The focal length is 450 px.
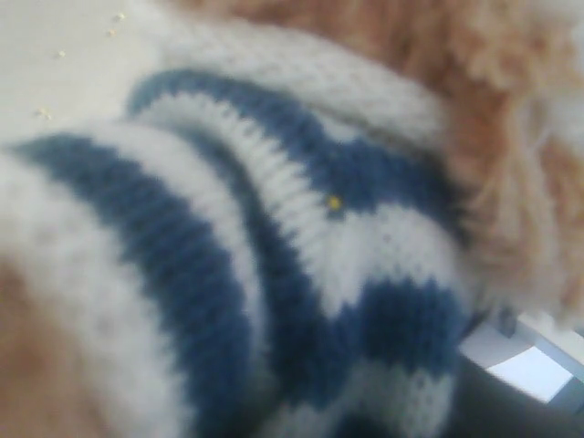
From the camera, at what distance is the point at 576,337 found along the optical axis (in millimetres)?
260

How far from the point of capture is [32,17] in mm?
147

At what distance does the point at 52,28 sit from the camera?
151 mm

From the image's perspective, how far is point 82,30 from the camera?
155 mm

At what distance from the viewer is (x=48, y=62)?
156 millimetres

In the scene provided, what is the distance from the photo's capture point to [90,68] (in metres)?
0.163

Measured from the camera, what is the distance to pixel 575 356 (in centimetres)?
25.6

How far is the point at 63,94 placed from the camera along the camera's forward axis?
0.532 ft

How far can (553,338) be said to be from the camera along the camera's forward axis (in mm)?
265
